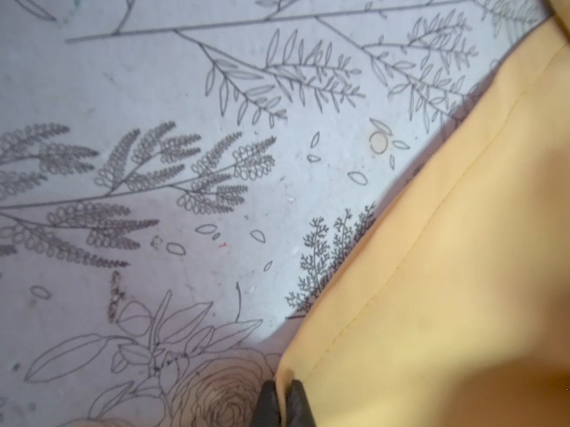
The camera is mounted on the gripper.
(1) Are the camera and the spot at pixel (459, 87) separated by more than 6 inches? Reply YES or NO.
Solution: NO
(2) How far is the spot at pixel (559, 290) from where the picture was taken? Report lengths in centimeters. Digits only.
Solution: 11.0
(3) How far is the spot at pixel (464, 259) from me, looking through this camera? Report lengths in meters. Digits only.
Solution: 0.105
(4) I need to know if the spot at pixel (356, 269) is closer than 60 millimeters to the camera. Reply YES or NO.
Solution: NO
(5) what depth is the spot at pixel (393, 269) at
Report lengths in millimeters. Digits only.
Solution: 100
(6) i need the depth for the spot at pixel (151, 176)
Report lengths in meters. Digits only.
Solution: 0.080
